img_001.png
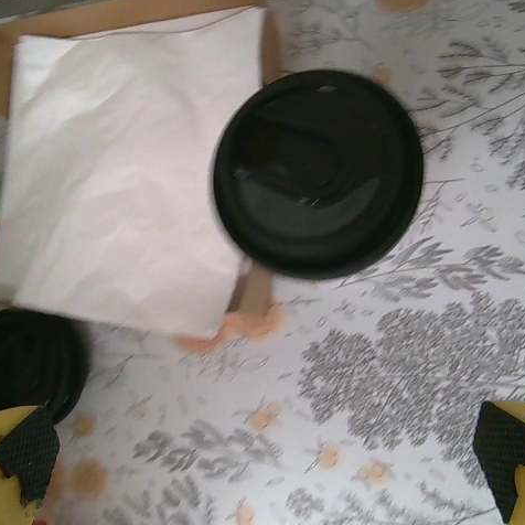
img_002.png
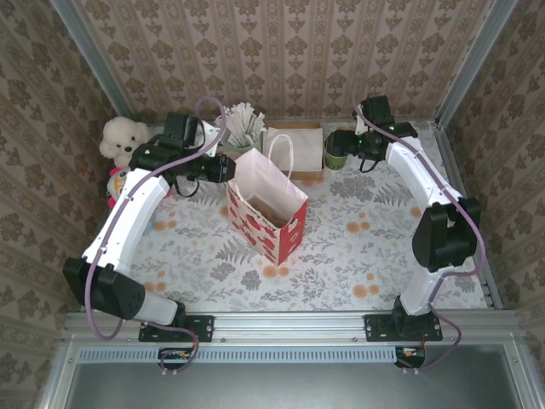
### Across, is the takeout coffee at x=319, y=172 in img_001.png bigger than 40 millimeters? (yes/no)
Yes.

